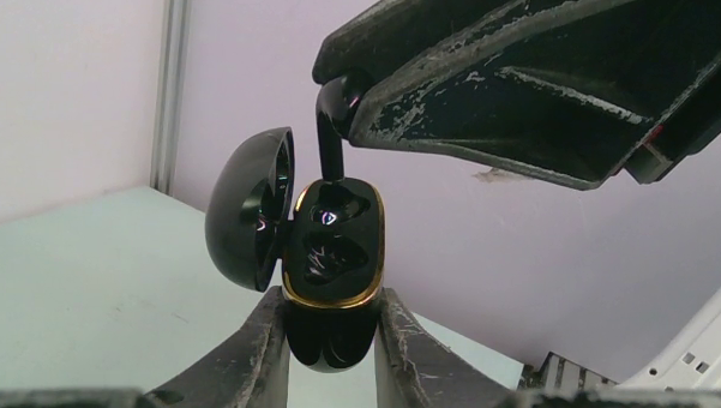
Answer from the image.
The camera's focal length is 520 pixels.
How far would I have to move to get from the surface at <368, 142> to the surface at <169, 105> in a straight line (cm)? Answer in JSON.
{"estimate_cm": 85.2}
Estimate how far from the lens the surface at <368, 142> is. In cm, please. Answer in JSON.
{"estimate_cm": 12.2}
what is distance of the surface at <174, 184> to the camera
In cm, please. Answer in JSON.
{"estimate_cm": 95.1}
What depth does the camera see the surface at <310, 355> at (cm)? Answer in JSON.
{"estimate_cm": 11.7}
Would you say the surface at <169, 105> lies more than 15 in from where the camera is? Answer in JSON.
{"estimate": true}
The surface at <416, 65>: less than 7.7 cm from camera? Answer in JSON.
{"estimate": false}
